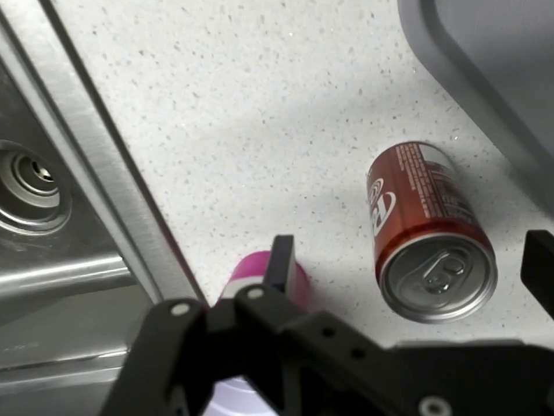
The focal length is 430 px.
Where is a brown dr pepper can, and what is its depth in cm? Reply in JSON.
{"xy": [430, 230], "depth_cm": 18.2}
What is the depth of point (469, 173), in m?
0.276
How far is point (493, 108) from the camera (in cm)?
24.8
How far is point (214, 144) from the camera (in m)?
0.278
